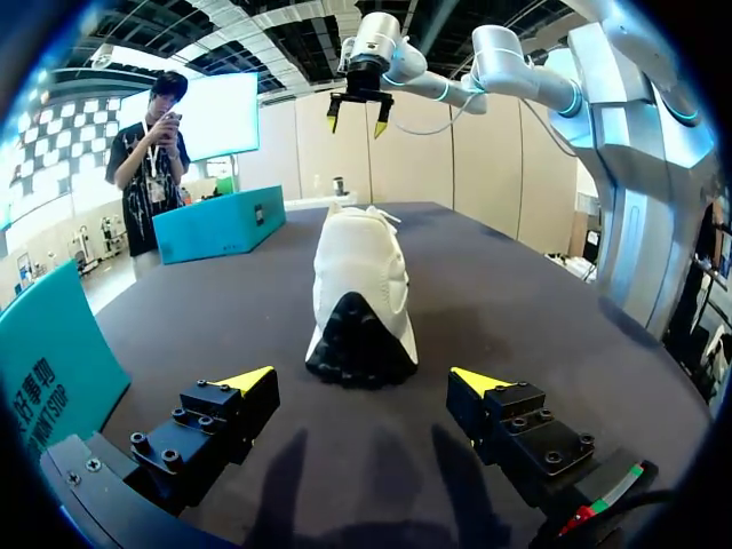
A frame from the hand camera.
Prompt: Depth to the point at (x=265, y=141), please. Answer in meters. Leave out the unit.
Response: 2.196

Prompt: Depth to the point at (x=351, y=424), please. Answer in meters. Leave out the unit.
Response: 0.141

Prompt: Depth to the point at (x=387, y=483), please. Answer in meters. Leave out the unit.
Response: 0.100

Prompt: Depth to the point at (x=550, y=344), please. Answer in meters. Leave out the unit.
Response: 0.183

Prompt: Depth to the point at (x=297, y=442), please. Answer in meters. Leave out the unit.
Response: 0.128

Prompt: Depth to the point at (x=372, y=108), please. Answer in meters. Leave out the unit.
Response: 1.908

